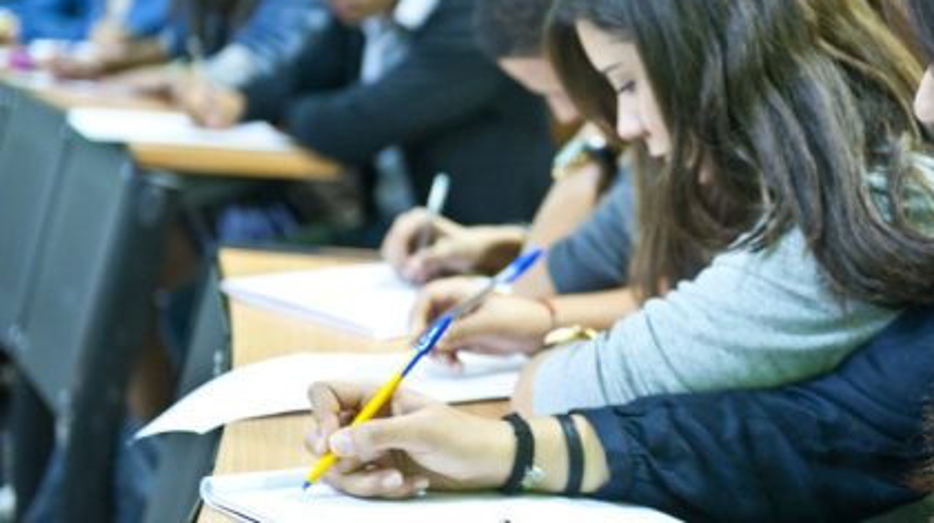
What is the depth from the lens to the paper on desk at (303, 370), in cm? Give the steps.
Opposite edges: (175, 401), (525, 360)
Physical size across the view ≈ 30.5 cm
Size in the image = sqrt((525 - 175)^2 + (401 - 360)^2) = 352 px
Focal length ≈ 3290 px
Depth = focal length * physical size / size in the image = 3290 * 30.5 / 352 = 285.1 cm
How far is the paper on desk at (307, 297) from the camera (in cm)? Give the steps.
Opposite edges: (222, 282), (409, 325)
Physical size across the view ≈ 18.3 cm
Size in the image = sqrt((409 - 222)^2 + (325 - 282)^2) = 192 px
Depth = focal length * physical size / size in the image = 3290 * 18.3 / 192 = 313.6 cm
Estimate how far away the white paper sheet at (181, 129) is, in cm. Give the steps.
Opposite edges: (68, 123), (286, 135)
Physical size across the view ≈ 26.6 cm
Size in the image = sqrt((286 - 68)^2 + (135 - 123)^2) = 218 px
Depth = focal length * physical size / size in the image = 3290 * 26.6 / 218 = 401.4 cm
